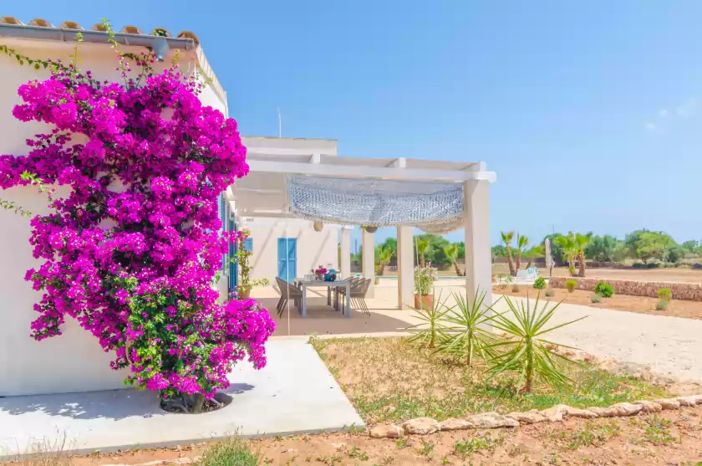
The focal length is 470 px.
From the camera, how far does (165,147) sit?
390 centimetres

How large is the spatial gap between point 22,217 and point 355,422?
3.37 metres

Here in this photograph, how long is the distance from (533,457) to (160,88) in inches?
156

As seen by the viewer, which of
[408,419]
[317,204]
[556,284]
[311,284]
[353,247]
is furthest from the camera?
[353,247]

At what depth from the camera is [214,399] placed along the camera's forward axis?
386 cm

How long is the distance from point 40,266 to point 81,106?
1373 mm

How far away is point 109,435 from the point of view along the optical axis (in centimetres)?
312

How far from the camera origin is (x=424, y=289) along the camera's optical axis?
11.3 metres

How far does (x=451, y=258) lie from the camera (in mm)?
30266

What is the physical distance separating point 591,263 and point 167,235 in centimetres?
4540

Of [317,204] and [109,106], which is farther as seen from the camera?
[317,204]

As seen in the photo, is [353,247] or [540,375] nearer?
[540,375]

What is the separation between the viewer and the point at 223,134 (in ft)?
13.0

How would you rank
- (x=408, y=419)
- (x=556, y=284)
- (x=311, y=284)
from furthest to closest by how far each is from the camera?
1. (x=556, y=284)
2. (x=311, y=284)
3. (x=408, y=419)

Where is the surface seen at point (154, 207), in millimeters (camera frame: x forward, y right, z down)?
(3730, -1577, -201)

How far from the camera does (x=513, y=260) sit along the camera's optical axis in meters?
44.3

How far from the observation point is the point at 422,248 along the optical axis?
26.5 meters

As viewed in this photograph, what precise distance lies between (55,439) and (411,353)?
399 cm

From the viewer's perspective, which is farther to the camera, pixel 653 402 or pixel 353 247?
pixel 353 247

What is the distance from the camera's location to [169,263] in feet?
12.2

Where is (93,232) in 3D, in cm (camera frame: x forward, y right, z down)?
(370, -205, -1)

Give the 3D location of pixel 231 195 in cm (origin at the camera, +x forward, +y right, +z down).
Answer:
(859, -221, -69)

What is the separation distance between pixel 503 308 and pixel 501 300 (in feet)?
9.17
